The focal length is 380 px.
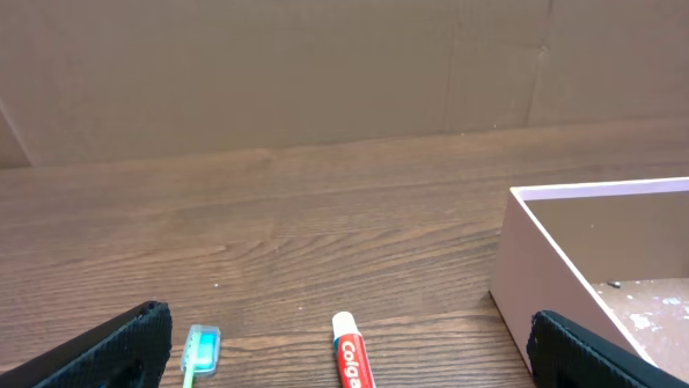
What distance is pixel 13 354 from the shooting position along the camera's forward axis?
292mm

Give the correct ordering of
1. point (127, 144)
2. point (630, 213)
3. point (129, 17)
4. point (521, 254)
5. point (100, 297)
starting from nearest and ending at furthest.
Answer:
point (521, 254), point (630, 213), point (100, 297), point (129, 17), point (127, 144)

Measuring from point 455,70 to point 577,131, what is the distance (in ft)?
0.76

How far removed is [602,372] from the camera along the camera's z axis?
0.07 m

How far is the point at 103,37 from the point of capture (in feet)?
1.66

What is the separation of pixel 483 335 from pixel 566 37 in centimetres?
50.2

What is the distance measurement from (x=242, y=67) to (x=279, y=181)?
0.18m

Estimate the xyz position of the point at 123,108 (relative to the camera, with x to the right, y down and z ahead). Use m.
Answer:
(-0.329, -0.128, 0.559)

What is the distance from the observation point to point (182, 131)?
0.59 meters

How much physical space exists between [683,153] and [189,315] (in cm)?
66.6

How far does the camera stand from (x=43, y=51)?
510 millimetres

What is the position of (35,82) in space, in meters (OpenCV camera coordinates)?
(-0.438, -0.158, 0.531)

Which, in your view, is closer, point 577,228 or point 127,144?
point 577,228

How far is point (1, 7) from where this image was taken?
0.48m

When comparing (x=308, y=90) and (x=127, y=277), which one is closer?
(x=127, y=277)

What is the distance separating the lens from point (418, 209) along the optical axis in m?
0.44

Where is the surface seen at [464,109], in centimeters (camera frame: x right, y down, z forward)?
(19.7, -13.8, 60.9)

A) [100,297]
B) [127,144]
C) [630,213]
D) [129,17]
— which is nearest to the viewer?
[630,213]

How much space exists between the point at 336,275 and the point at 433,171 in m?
0.23

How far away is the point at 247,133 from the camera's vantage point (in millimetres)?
597

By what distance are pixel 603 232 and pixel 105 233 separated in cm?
49.5

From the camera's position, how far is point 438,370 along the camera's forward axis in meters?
0.26

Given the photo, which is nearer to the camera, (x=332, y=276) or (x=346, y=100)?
(x=332, y=276)
